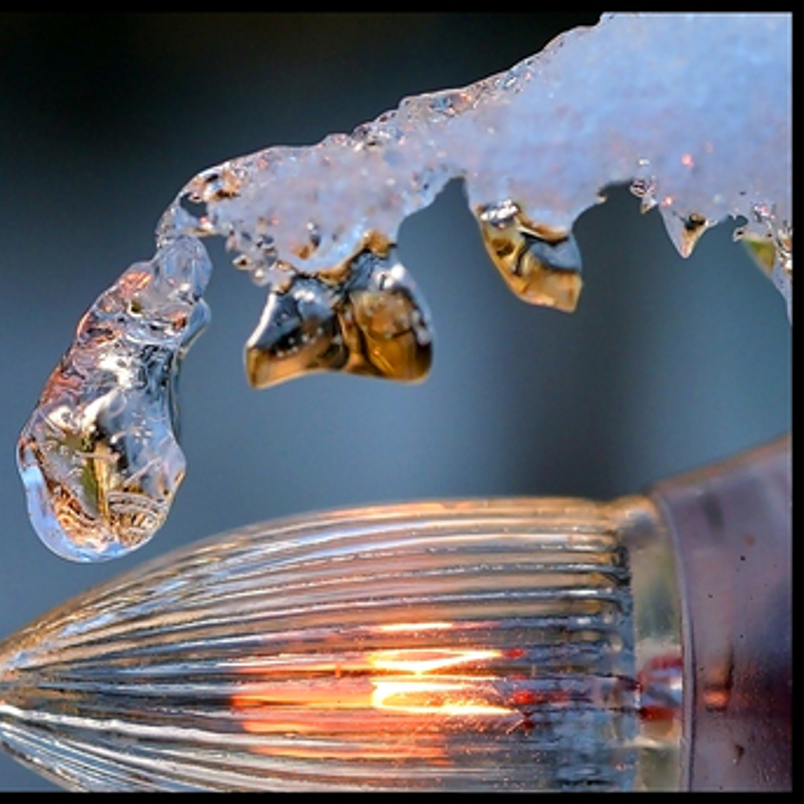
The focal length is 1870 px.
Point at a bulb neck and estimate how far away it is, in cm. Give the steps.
Location: (734, 619)
Edge pixels: (734, 460), (739, 788)
Apparent size = √((739 − 734)² + (788 − 460)²) = 328 px
Actual size ≈ 1.3 cm
Depth = focal length × actual size / apparent size = 1870 × 1.3 / 328 = 7.4 cm
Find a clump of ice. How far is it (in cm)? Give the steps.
Location: (537, 146)
Edge pixels: (162, 216), (791, 104)
Apparent size = √((791 − 162)² + (216 − 104)²) = 639 px
Actual size ≈ 2.5 cm
Depth = focal length × actual size / apparent size = 1870 × 2.5 / 639 = 7.3 cm
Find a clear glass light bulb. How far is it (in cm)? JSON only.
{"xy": [427, 650], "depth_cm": 7.7}
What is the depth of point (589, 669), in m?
0.076
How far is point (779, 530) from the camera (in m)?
0.075
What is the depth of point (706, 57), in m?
0.071
